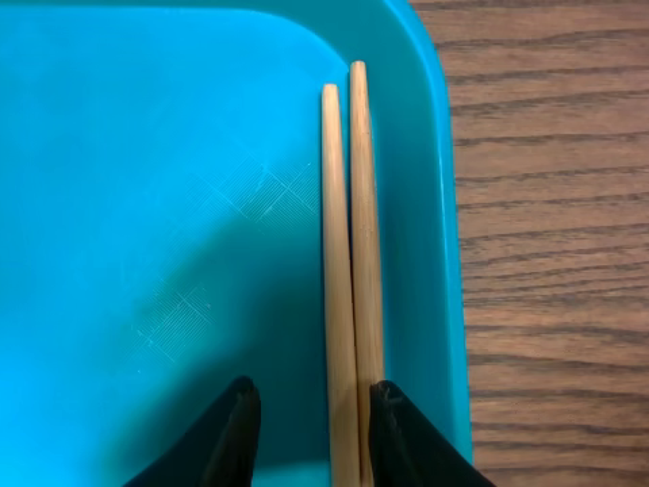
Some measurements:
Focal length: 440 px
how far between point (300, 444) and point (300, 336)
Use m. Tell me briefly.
Just about 0.027 m.

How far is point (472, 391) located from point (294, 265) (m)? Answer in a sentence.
The distance is about 0.059 m.

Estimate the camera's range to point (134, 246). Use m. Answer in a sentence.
Point (134, 246) sits about 0.107 m away.

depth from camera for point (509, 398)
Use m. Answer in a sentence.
I'd estimate 0.121 m.

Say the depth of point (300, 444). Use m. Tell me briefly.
Approximately 0.108 m.

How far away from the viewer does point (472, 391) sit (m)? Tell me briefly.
Somewhere near 0.119 m.

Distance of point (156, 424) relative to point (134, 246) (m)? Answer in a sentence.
My estimate is 0.043 m.

